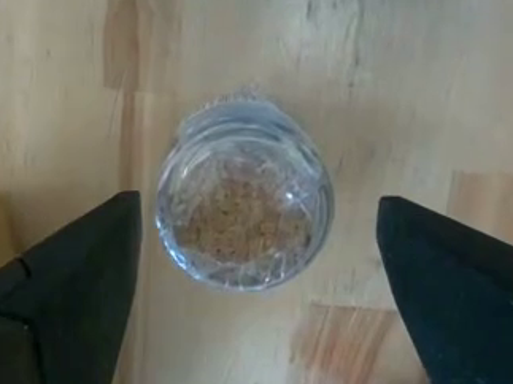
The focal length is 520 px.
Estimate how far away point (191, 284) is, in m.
0.167
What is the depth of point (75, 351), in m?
0.070
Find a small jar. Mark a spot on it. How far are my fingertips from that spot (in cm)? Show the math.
Where the fingertips would meet: pixel (261, 215), depth: about 11.0 cm
Small jar: pixel (245, 195), depth: about 9.0 cm
Ahead = object depth - fingertip depth = 9.0 - 11.0 = -2.0 cm
Right of the fingertips: about -0.5 cm
Down from the fingertips: about -0.7 cm
Straight-line distance = sqrt(ahead^2 + right^2 + down^2) = sqrt((-2.0)^2 + (-0.5)^2 + (-0.7)^2) = 2.2 cm
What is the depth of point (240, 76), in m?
0.155
